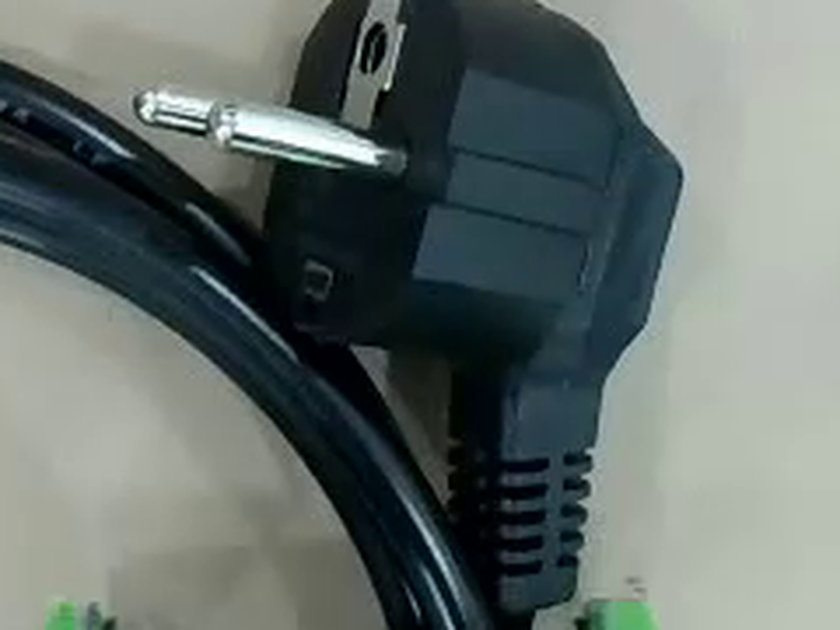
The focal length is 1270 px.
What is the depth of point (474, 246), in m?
0.115
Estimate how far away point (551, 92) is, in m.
0.113
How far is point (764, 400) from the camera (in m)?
0.155
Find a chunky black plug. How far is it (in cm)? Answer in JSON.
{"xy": [474, 190], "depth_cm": 11.3}
